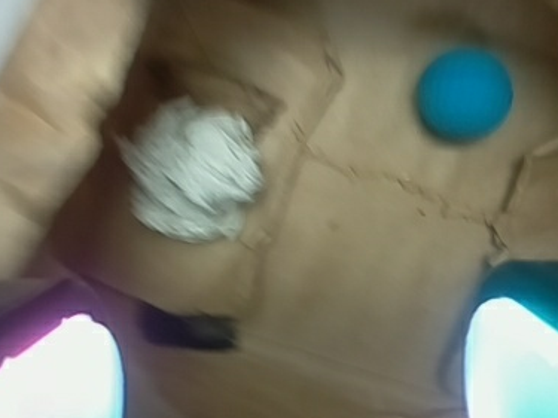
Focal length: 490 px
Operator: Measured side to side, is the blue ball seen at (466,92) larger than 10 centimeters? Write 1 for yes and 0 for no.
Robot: 0
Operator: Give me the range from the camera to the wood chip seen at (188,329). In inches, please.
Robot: 9 inches.
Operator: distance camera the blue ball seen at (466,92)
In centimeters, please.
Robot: 21 centimeters.
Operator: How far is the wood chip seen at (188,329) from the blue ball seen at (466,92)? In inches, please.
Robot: 7 inches.
